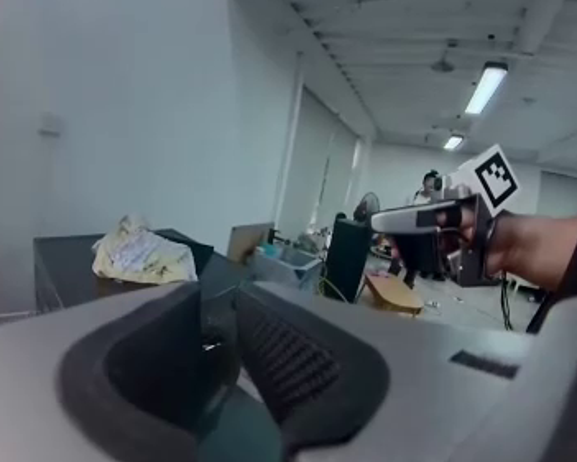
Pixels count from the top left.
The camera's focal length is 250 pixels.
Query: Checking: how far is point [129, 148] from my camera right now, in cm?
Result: Roughly 95.2 cm
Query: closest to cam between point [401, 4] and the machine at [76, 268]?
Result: The machine at [76, 268]
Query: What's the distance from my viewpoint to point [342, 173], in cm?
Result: Roughly 514.6 cm
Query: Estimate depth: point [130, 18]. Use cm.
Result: Roughly 68.2 cm
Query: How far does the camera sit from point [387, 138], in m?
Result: Roughly 5.608 m
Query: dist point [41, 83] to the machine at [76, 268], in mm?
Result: Roughly 741 mm
